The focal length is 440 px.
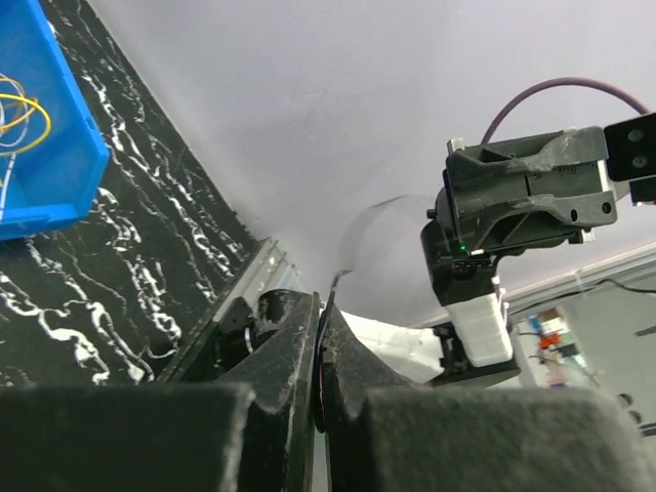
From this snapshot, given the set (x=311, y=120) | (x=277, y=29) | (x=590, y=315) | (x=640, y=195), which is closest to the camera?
(x=640, y=195)

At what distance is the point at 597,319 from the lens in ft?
10.67

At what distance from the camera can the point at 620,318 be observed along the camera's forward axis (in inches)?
124.82

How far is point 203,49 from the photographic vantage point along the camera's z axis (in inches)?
27.23

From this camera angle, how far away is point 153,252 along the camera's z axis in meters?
0.56

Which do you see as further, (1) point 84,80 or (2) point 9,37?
(1) point 84,80

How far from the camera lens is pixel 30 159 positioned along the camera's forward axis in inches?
16.41

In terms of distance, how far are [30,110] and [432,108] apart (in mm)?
519

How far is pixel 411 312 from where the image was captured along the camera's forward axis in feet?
2.79

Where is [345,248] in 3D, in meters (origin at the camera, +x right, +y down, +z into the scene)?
(0.033, 0.005, 0.810)

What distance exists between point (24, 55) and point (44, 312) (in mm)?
237

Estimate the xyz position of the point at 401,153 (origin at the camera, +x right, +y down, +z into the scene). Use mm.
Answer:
(118, -149, 715)

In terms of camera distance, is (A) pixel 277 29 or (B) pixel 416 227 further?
(B) pixel 416 227

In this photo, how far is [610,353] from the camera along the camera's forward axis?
10.090 ft

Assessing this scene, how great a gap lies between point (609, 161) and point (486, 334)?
0.28m

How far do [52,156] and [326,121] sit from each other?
41.2 centimetres

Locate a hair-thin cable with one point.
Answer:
[338,272]

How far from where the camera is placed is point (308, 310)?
0.13m
